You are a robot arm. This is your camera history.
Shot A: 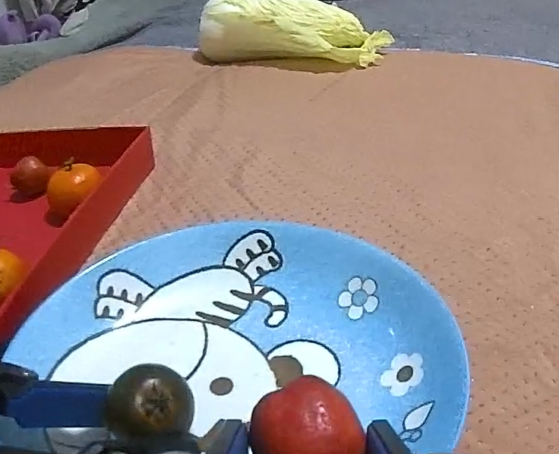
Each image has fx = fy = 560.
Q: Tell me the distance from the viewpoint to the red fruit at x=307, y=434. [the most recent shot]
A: 13 cm
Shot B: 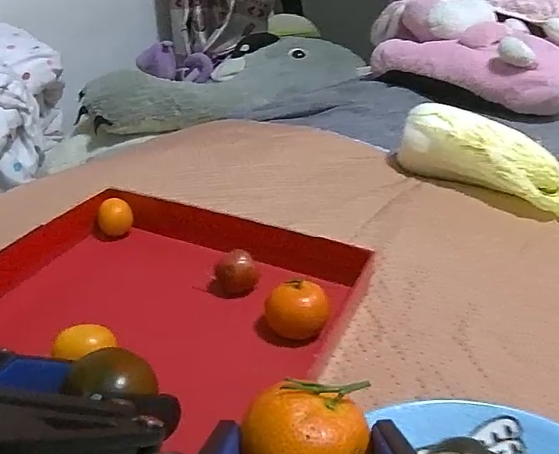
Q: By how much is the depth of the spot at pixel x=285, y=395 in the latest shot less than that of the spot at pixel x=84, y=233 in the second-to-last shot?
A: 19 cm
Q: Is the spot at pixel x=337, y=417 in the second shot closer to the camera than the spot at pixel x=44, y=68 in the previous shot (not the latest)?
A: yes
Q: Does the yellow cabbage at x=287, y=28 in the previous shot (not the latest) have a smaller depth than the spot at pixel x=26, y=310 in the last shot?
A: no
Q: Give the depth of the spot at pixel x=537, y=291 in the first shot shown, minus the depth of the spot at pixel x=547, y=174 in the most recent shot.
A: -28 cm
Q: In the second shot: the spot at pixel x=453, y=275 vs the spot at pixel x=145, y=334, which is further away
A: the spot at pixel x=453, y=275
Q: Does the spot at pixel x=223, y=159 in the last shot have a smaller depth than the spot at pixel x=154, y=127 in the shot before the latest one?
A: no
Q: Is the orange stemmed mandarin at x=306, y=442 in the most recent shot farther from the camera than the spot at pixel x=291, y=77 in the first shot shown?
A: no
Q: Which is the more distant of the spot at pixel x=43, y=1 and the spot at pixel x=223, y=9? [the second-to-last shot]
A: the spot at pixel x=43, y=1
